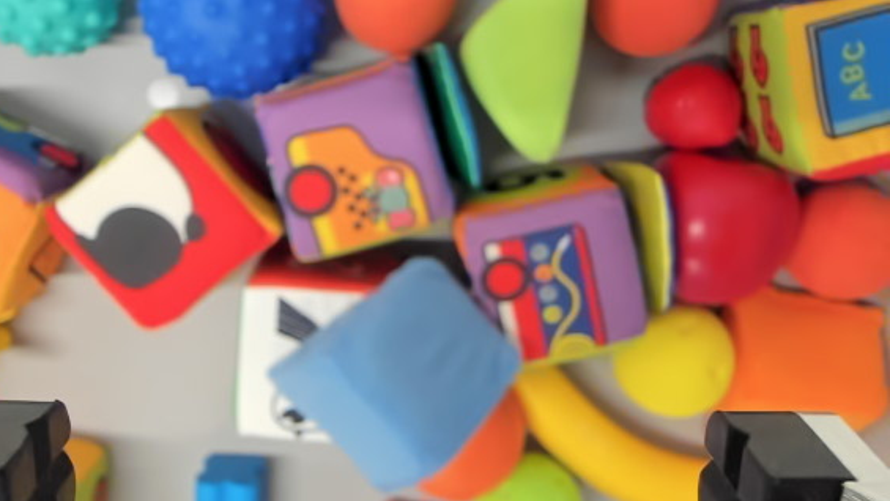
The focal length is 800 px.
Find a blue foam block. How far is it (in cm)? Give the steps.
Location: (405, 375)
Opposite edges: (333, 438), (480, 312)
Span in the image = √((480 − 333)² + (438 − 312)²) = 194 px
Actual span ≈ 8.9 cm
Depth = focal length × actual span / span in the image = 800 × 8.9 / 194 = 36.7 cm
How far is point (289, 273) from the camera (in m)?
0.396
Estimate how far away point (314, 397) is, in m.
0.357
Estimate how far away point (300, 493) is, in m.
0.489
